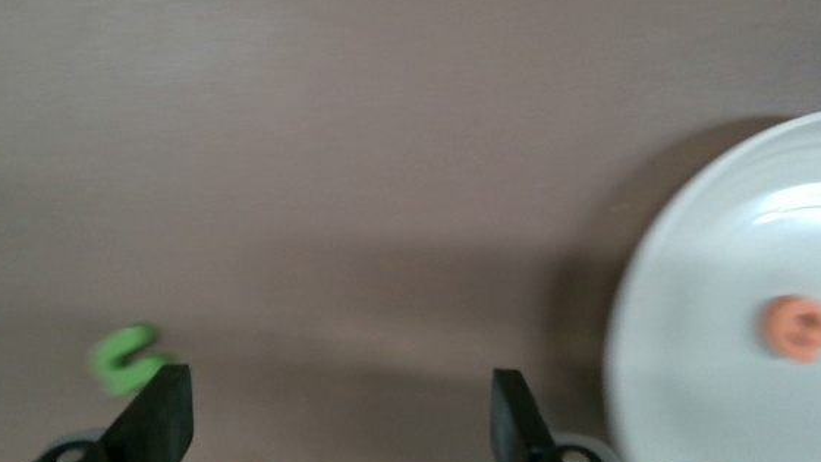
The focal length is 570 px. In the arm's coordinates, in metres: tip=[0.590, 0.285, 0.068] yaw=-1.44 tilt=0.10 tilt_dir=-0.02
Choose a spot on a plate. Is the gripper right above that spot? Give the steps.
Plate: pixel (700, 393)
Spot straight below the gripper: (353, 319)
Gap right in the picture ≈ 0.144 m
Gap up in the picture ≈ -0.033 m
Picture right, in the arm's axes = (cos(yaw), sin(yaw)) = (cos(-1.44), sin(-1.44)) = (0.130, -0.991)
Picture up, in the arm's axes = (-sin(yaw), cos(yaw)) = (0.991, 0.130)
Move = gap right * picture right + gap up * picture up = 0.144 * (0.130, -0.991) + (-0.033) * (0.991, 0.130) = (-0.014, -0.147) m
Goal = tip + move = (0.590, 0.285) + (-0.014, -0.147) = (0.576, 0.138) m
Length of the move = sqrt((-0.014)^2 + (-0.147)^2) = 0.148 m
Lined up (within 0.02 m)? 0.148 >= 0.02, so no
